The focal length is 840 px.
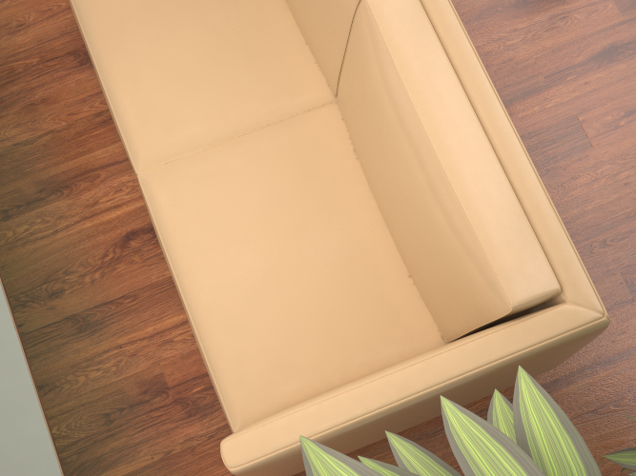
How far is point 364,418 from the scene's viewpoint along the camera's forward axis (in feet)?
5.58

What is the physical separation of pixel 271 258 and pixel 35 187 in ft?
3.26

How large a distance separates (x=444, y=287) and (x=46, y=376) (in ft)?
4.31

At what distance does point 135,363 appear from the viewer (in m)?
2.56

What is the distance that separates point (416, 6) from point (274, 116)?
0.56 m

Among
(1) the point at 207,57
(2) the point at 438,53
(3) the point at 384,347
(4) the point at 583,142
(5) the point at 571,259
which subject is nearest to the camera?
(5) the point at 571,259

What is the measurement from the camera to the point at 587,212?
2.65m

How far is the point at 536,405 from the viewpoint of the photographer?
2.45 ft

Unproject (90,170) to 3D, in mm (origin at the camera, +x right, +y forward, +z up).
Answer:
(-740, 2768, 216)

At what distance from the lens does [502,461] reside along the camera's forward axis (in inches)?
28.0

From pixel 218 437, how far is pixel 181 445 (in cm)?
11

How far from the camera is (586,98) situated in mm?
2774

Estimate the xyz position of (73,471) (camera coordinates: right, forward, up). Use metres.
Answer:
(-0.73, 2.46, -0.70)

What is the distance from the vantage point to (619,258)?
2599 millimetres

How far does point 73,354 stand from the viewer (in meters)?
2.58

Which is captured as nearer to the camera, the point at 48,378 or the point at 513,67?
the point at 48,378

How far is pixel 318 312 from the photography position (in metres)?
2.16

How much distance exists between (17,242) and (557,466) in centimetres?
229

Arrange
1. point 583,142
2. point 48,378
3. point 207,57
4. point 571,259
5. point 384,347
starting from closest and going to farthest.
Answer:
1. point 571,259
2. point 384,347
3. point 207,57
4. point 48,378
5. point 583,142

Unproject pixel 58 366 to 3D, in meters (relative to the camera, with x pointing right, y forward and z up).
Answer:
(-0.80, 2.57, -0.40)

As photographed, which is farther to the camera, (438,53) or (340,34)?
(340,34)

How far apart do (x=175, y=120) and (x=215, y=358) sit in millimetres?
676
